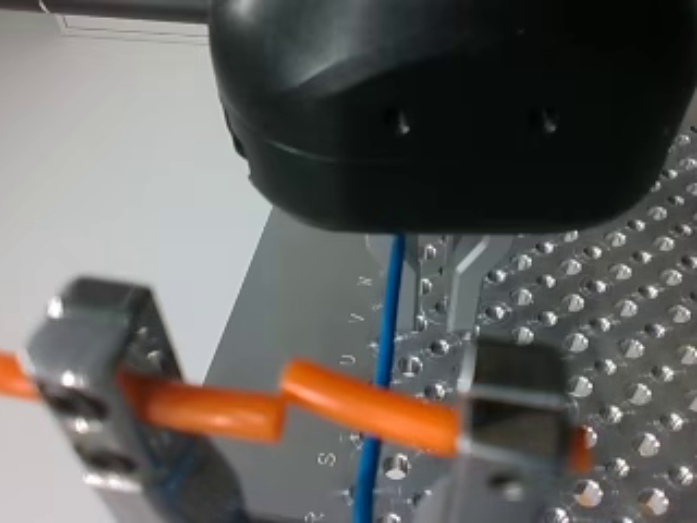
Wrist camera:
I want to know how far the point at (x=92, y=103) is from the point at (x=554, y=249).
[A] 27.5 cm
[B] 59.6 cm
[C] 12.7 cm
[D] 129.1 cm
[A]
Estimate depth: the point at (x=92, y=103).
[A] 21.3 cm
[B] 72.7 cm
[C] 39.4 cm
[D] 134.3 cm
[C]
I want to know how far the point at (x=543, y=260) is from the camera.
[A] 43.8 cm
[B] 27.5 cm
[B]
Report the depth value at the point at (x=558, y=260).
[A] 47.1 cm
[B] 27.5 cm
[B]
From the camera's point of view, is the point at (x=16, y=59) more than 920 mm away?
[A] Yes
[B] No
[B]
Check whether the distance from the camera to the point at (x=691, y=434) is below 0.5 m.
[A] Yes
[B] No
[A]
